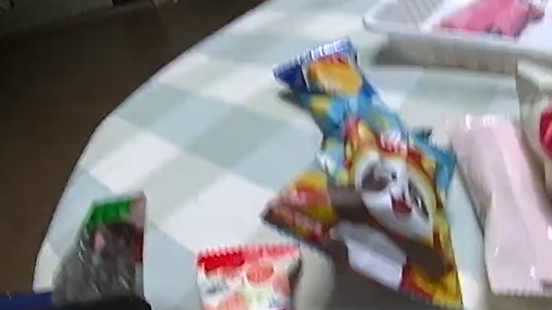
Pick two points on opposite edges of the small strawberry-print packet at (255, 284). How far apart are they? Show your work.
Physical size ≈ 3.8 cm
Edge pixels: (198, 290), (297, 281)
Size in the image = √((297 − 198)² + (290 − 281)²) = 99 px
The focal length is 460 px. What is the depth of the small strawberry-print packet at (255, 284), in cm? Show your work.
Distance = focal length × physical size ÷ size in the image = 460 × 3.8 ÷ 99 = 17.7 cm
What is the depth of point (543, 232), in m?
0.155
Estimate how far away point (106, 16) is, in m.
3.184
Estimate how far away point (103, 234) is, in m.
0.159
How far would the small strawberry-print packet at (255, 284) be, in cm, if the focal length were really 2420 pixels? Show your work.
Distance = focal length × physical size ÷ size in the image = 2420 × 3.8 ÷ 99 = 92.9 cm
